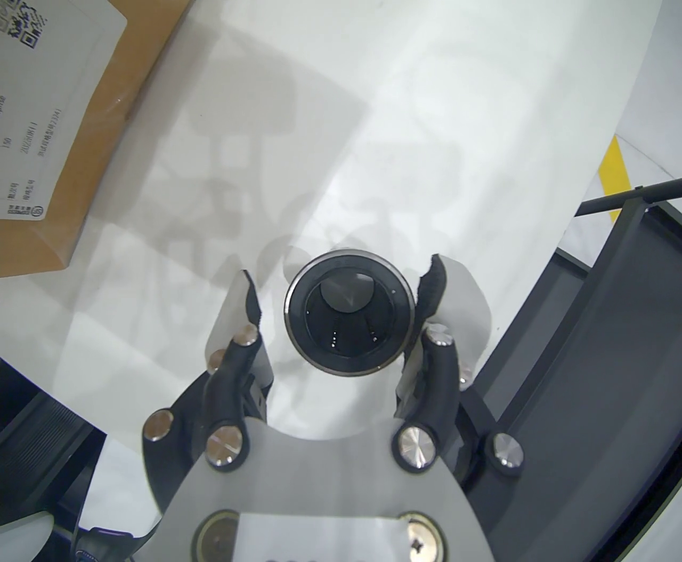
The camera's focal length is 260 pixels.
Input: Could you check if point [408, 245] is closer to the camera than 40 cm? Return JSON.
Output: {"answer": true}
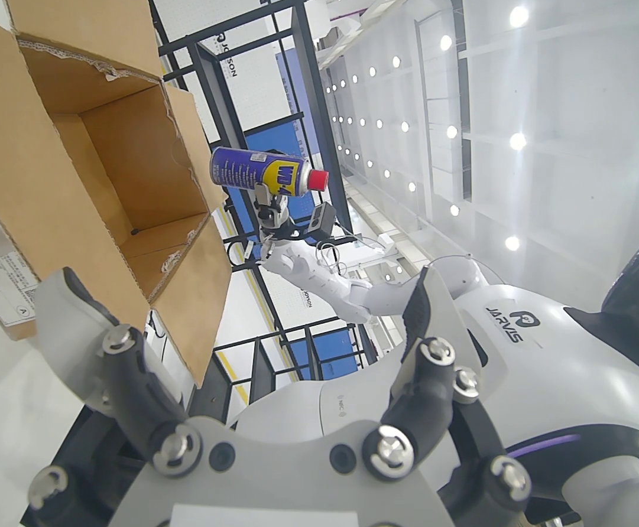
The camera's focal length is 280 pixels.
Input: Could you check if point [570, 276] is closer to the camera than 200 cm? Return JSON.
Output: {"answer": false}
